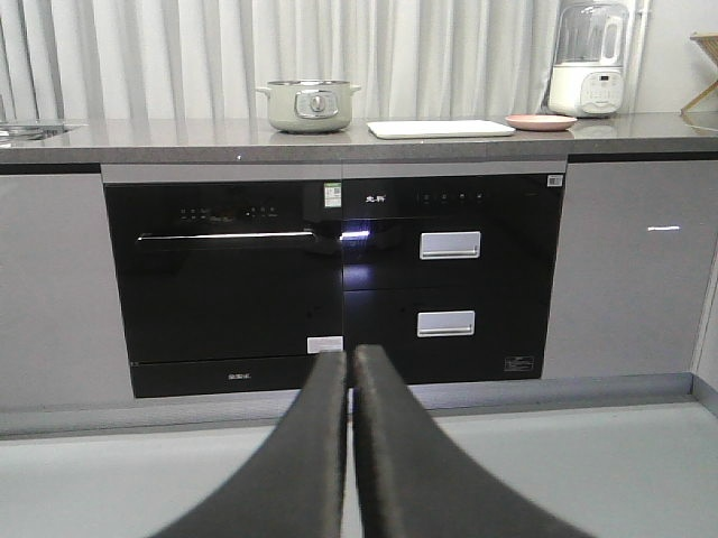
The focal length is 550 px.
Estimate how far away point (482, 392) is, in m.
1.687
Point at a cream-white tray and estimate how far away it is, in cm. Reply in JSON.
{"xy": [440, 128], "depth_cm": 159.2}
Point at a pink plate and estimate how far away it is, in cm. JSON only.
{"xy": [540, 121], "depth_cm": 158.8}
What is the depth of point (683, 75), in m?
2.026
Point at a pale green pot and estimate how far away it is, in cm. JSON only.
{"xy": [310, 105], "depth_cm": 149.9}
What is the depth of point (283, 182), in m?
1.408
